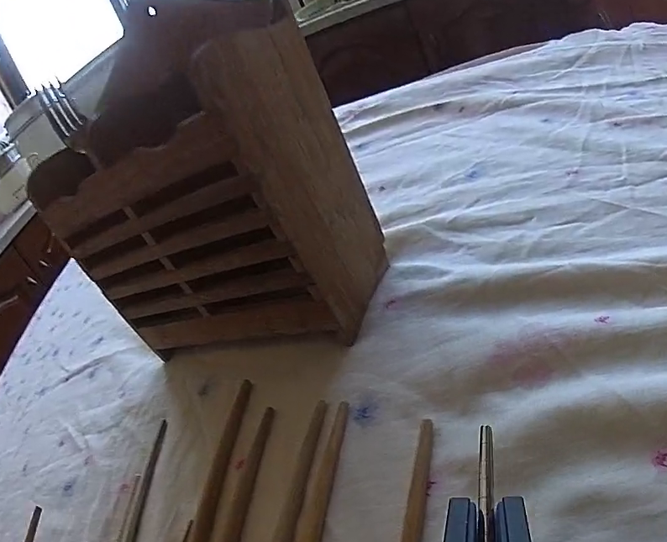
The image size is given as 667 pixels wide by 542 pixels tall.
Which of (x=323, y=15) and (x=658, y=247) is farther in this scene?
(x=323, y=15)

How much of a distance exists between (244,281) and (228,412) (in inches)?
2.35

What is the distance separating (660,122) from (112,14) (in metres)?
2.251

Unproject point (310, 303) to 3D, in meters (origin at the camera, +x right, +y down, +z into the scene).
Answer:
(-0.010, 0.014, 0.221)

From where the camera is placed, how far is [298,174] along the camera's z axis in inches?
8.08

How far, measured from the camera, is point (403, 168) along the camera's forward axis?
1.133 feet

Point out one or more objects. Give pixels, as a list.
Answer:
- metal chopstick (485, 467)

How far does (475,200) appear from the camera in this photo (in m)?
0.273

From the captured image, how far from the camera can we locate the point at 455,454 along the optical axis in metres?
0.158

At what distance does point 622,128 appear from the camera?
27.6 centimetres

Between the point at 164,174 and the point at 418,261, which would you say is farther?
the point at 418,261

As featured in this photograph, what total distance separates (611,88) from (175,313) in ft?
1.070

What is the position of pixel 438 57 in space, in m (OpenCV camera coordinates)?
(0.223, -0.531, 1.184)

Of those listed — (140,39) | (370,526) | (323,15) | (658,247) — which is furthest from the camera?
(323,15)

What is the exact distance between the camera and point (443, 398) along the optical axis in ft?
0.584

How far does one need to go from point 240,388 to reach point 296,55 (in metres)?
0.148

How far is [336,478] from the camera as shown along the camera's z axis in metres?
0.173

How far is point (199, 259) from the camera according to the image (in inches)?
8.97
